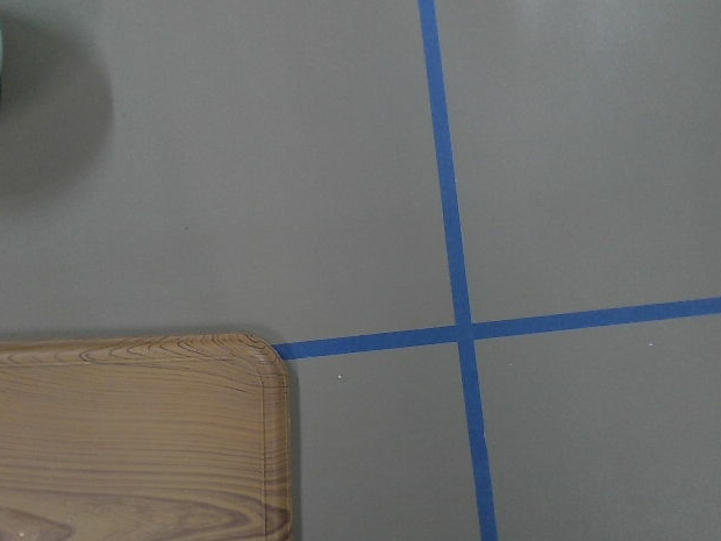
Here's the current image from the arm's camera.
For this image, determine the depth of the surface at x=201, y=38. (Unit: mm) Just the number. 348
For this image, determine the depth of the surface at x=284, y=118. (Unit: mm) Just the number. 344
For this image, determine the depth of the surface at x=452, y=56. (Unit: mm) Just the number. 350
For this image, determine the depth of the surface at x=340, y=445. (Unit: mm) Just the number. 325
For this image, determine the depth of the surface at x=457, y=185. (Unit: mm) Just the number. 342
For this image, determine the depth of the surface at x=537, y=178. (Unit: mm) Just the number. 343
